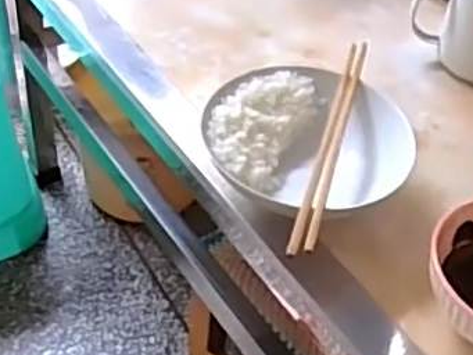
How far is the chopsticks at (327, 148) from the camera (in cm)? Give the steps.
Endpoints: (365, 41), (296, 253)
Physical span ≈ 16.1 cm
Span in pixels = √((365 - 296)² + (253 - 41)²) = 223 px
Focal length ≈ 770 px
Distance from the camera = focal length · physical span / span in pixels = 770 · 16.1 / 223 = 55.6 cm
